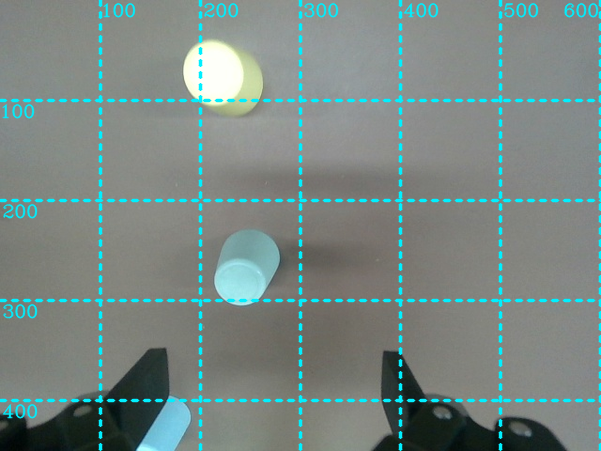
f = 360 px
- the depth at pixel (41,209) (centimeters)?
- About 46.3 cm.
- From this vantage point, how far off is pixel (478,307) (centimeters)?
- About 49.0 cm.
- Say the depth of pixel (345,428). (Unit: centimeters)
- About 55.2 cm.
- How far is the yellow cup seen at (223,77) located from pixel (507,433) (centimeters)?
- About 33.1 cm.
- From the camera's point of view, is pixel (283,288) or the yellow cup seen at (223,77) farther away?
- Pixel (283,288).
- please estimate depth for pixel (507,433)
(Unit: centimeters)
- About 9.4 cm.
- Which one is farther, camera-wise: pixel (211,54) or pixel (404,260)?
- Pixel (404,260).
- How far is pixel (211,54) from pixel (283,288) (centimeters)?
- About 29.4 cm.
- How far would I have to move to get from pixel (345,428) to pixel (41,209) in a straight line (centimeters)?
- About 52.8 cm.
